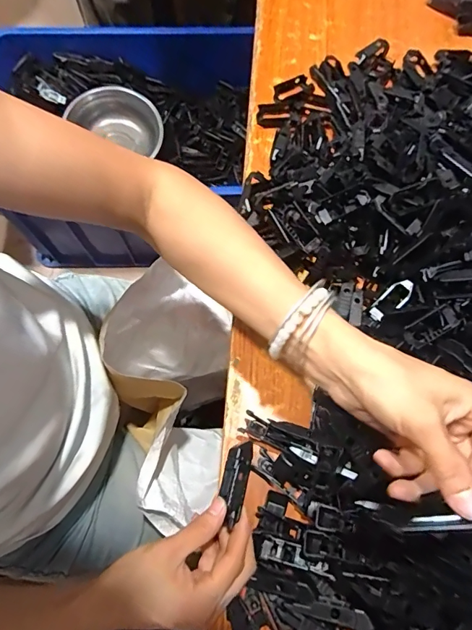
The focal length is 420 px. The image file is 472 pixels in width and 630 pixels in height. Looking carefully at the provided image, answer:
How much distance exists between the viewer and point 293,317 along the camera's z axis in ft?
0.90

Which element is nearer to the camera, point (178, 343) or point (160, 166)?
point (160, 166)

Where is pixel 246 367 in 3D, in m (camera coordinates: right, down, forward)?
(0.011, 0.052, 0.396)

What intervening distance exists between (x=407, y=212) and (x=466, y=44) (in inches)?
12.30

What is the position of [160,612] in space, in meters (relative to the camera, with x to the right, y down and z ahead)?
(-0.049, 0.194, 0.257)

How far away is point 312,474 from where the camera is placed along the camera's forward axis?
33.6 centimetres

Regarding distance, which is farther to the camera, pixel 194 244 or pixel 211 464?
pixel 211 464

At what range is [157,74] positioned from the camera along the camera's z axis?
101.7cm

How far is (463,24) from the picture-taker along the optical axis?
1.767 feet

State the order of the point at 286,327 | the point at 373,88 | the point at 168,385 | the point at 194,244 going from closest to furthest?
the point at 286,327, the point at 194,244, the point at 168,385, the point at 373,88

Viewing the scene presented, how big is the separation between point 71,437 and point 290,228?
0.28m

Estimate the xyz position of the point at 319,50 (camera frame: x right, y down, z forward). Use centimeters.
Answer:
(10.4, -32.1, 53.2)

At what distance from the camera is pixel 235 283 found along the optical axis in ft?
1.00

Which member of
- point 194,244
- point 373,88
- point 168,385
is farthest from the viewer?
point 373,88

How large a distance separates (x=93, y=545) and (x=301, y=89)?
568mm

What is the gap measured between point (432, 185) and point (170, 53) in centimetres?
85.1

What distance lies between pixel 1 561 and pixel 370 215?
0.49 meters

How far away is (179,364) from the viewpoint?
0.55 meters

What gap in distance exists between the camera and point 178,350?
530mm

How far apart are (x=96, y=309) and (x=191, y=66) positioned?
745 millimetres

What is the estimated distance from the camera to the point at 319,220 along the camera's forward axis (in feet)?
1.29

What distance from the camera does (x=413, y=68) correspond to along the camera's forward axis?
51.1 cm

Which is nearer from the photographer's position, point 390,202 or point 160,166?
point 160,166
